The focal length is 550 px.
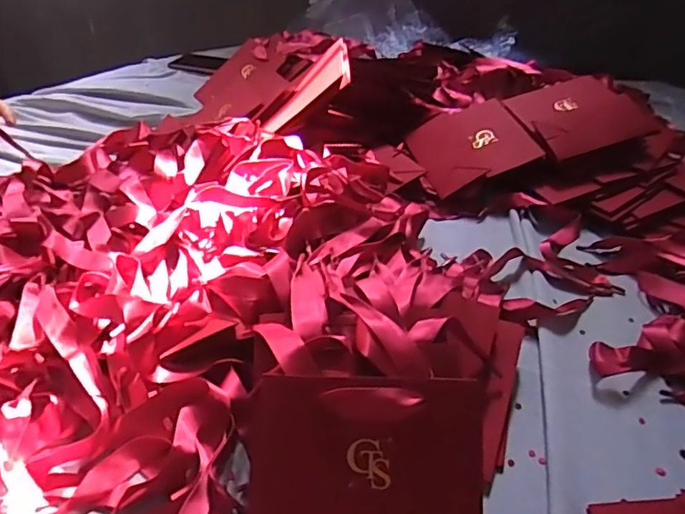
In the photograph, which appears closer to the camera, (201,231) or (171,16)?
(201,231)

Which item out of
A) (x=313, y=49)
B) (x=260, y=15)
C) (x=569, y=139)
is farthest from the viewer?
(x=260, y=15)

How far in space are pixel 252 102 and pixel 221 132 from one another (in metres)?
0.185

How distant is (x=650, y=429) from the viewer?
428 millimetres

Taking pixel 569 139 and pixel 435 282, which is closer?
pixel 435 282

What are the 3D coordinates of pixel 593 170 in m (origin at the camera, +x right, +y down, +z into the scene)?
(0.316, -0.110, 0.681)

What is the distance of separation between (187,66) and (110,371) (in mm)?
810

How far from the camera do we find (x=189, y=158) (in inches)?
22.44

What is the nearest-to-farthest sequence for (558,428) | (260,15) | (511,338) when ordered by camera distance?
(558,428)
(511,338)
(260,15)

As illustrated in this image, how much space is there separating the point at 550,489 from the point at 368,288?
19.2 cm

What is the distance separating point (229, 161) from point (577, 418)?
0.415 meters

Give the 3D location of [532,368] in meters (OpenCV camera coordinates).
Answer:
(0.164, 0.096, 0.467)

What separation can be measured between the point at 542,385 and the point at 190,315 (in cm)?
29.8

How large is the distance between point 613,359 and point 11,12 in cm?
177.5

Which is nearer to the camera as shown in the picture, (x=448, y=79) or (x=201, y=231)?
(x=201, y=231)

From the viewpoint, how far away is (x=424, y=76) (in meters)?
0.828

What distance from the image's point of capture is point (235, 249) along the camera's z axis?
51.1 centimetres

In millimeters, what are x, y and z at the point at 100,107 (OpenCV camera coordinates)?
(-396, -244, 910)

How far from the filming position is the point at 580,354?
0.489 m

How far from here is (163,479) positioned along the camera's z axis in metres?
0.376

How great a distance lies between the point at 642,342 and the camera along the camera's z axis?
488mm

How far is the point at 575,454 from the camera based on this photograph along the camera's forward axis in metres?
0.399

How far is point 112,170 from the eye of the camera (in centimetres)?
56.2
